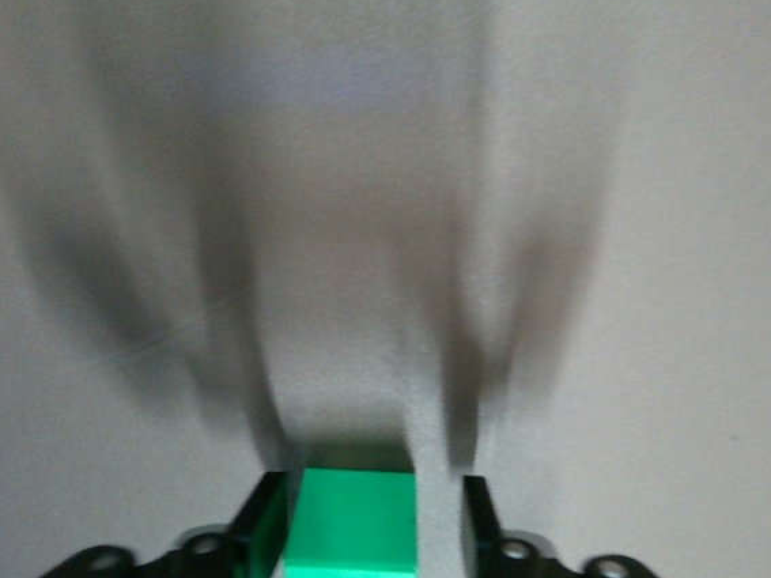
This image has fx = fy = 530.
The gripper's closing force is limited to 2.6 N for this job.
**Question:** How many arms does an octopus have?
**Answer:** An octopus has eight arms.

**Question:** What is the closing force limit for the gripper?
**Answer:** 2.6 N

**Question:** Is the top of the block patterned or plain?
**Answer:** Plain, with no pattern

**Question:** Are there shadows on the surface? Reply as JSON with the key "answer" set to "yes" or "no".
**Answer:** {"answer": "yes"}

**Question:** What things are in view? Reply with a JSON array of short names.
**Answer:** ["green block", "black gripper fingers", "pale grey surface"]

